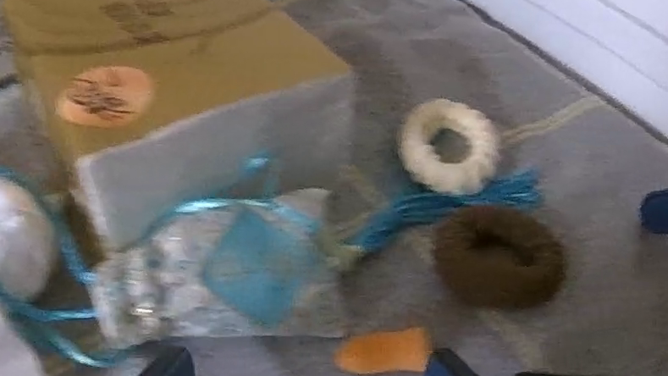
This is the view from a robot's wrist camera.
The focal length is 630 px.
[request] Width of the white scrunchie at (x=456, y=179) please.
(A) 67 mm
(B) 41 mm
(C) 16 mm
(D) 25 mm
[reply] B
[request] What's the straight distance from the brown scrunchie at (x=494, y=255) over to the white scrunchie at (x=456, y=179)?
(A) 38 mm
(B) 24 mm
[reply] A
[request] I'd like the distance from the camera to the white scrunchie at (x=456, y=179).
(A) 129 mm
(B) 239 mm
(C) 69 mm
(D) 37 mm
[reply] B
